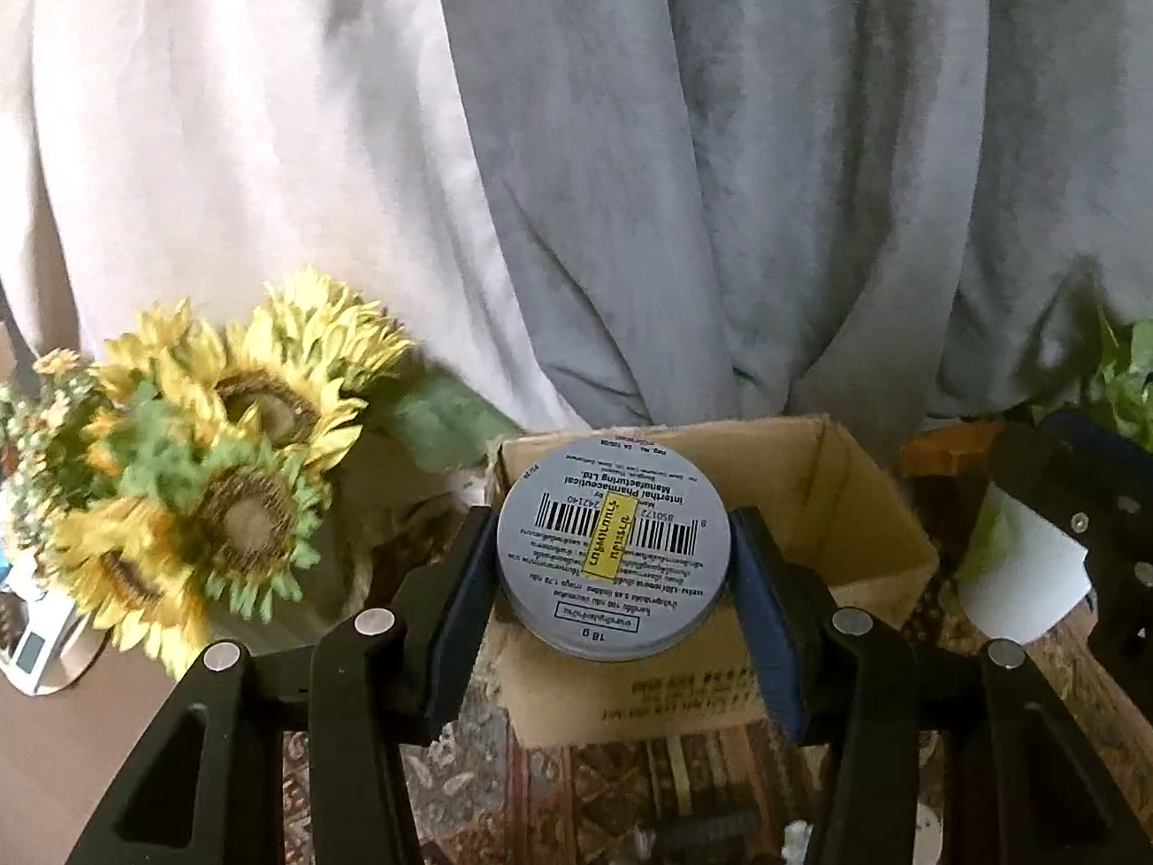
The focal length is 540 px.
Seen from the wrist camera, is moving the open cardboard box at (x=866, y=515) toward the round grey tin at (x=613, y=546) a move to the right or to the left?
Answer:
left
To reach the open cardboard box at (x=866, y=515), which is stationary, would the round grey tin at (x=613, y=546) move closer to the camera or farther from the camera?
Answer:
farther
Given a maximum jaw aperture of 1 inch, is the round grey tin at (x=613, y=546) too wide to be grasped between the jaws?
Answer:
Yep.
